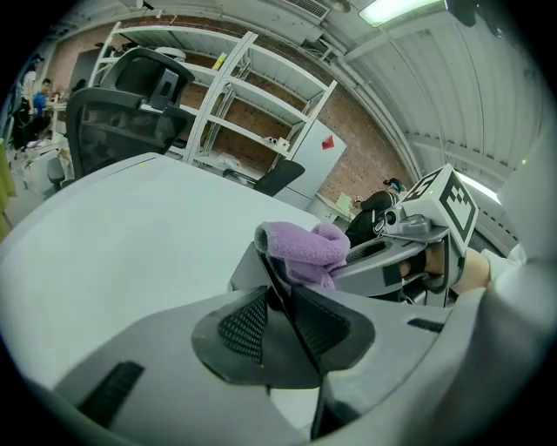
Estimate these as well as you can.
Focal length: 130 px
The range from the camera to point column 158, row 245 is 0.16 metres.
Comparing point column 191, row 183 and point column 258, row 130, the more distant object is point column 258, row 130.
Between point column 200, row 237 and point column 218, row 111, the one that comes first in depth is point column 200, row 237.
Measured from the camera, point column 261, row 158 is 1.95 metres away.
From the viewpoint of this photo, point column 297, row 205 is 1.84 metres away.
